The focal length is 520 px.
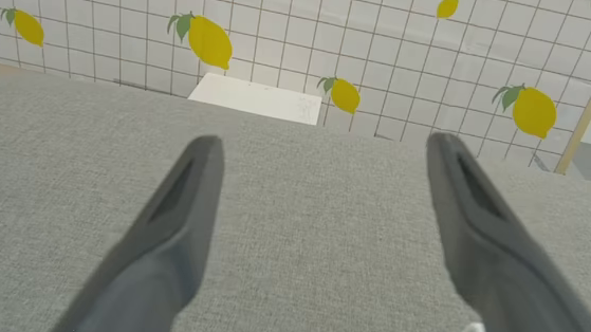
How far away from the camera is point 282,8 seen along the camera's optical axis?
2.776ft

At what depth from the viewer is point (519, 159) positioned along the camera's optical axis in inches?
37.19

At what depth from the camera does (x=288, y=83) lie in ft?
3.02

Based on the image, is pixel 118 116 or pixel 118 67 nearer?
pixel 118 116

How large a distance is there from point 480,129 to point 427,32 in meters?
0.21

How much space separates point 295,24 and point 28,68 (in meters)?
0.53

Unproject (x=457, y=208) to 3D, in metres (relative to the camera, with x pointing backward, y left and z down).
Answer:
(-0.086, -0.027, 0.007)

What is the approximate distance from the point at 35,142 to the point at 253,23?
0.58 metres

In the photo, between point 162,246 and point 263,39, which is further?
point 263,39

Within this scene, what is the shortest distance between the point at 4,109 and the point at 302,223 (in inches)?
9.65

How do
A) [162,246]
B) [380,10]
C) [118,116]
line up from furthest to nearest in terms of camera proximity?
[380,10], [118,116], [162,246]

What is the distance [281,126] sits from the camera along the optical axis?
420 millimetres

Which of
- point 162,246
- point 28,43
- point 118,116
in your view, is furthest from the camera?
point 28,43

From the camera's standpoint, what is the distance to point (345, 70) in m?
0.89

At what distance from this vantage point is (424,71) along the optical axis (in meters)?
0.88

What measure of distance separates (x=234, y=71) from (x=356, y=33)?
0.23m

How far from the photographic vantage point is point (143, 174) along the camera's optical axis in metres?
0.33

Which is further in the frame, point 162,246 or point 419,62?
point 419,62

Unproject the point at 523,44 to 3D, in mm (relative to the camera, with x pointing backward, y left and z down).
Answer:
(-828, -377, -201)

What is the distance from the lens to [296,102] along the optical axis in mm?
898

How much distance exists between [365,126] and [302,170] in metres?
0.60

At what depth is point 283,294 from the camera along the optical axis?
26.2 cm

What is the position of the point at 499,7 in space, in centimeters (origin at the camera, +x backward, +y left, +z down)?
(-80.0, -32.7, -25.5)
